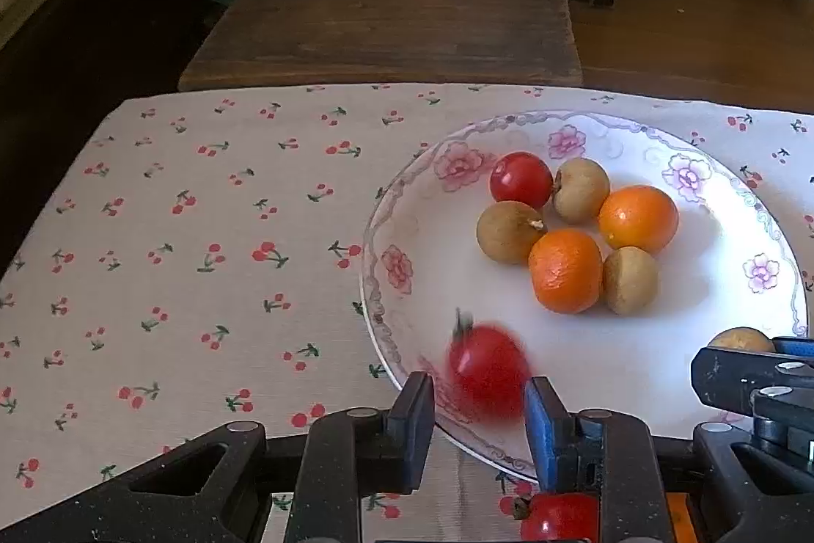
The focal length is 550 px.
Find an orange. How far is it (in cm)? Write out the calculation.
Pixel: (564, 258)
Endpoints: (565, 229), (565, 312)
Size in the image = 312 - 229 = 83 px
Real size: about 3.3 cm
Depth = focal length * real size / size in the image = 550 * 3.3 / 83 = 21.9 cm
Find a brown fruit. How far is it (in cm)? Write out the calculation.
Pixel: (511, 228)
Endpoints: (491, 258), (525, 204)
Size in the image = sqrt((525 - 491)^2 + (258 - 204)^2) = 64 px
Real size: about 2.8 cm
Depth = focal length * real size / size in the image = 550 * 2.8 / 64 = 24.1 cm
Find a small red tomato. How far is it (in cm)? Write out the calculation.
Pixel: (523, 178)
Endpoints: (492, 172), (552, 185)
Size in the image = sqrt((552 - 492)^2 + (185 - 172)^2) = 61 px
Real size: about 2.8 cm
Depth = focal length * real size / size in the image = 550 * 2.8 / 61 = 25.2 cm
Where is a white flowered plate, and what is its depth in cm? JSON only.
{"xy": [727, 271], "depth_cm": 24.1}
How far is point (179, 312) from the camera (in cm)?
22.5
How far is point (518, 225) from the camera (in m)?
0.231
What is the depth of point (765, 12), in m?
0.964
